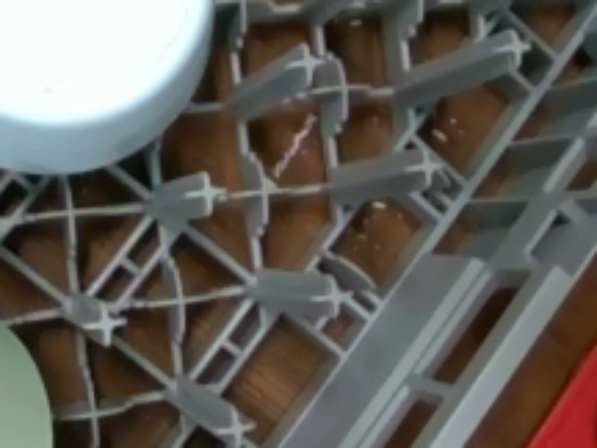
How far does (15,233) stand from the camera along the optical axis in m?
0.337

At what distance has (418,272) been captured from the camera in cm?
37.7

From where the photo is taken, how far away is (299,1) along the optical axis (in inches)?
14.38

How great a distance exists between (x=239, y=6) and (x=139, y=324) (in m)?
0.130

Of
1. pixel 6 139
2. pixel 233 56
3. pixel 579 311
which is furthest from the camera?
pixel 579 311

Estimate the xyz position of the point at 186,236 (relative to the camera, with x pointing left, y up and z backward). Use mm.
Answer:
(45, -5, -355)

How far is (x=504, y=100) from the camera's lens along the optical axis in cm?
41.4

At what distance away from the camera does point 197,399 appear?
31.7 centimetres

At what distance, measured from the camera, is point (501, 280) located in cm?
32.9

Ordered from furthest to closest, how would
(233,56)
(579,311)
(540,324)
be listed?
(579,311) > (233,56) > (540,324)

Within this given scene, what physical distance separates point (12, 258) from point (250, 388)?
11.1 cm

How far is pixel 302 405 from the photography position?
1.227ft

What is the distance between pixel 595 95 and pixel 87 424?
0.784 feet

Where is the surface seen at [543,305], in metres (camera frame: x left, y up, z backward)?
(-0.077, -0.026, -0.302)

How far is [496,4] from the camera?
39.3cm

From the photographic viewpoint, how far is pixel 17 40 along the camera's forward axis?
25.7 cm

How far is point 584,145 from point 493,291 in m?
0.066

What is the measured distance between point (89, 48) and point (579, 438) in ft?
0.945

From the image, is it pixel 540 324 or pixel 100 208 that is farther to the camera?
pixel 100 208

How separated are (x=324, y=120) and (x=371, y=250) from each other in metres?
0.060

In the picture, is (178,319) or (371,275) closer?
(178,319)

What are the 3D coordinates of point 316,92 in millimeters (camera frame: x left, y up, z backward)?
(-6, 52, -358)

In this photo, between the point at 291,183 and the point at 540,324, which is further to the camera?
the point at 291,183
